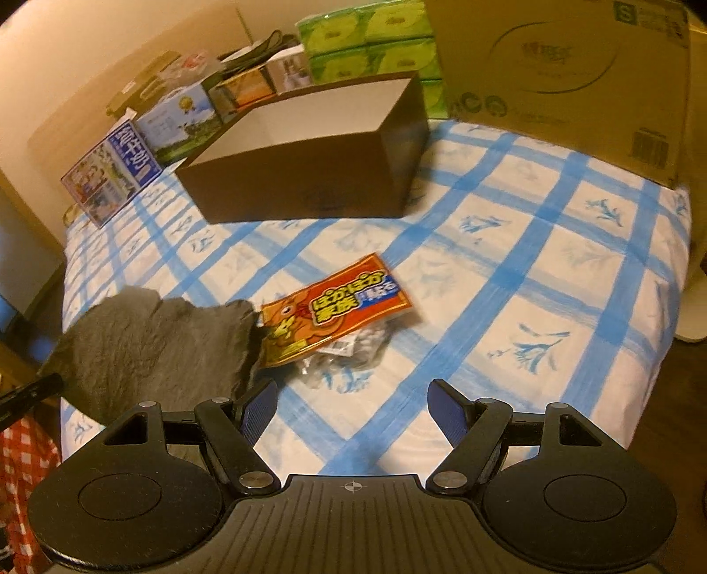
- How much distance lies between the surface at (632, 254) and the surface at (548, 198), point to point?
- 12.7 centimeters
- Please determine how far apart the surface at (152, 461) and the surface at (477, 213) are.
- 37.8 centimeters
- Seen from the camera, which is farther off, the surface at (152, 461) or the surface at (279, 368)?
- the surface at (279, 368)
- Based on this photo, what's the distance between the surface at (279, 368) and the surface at (278, 176)?
- 23.9 centimeters
- Identify the one closer to the camera: the surface at (278, 176) or the surface at (324, 143).
- the surface at (324, 143)
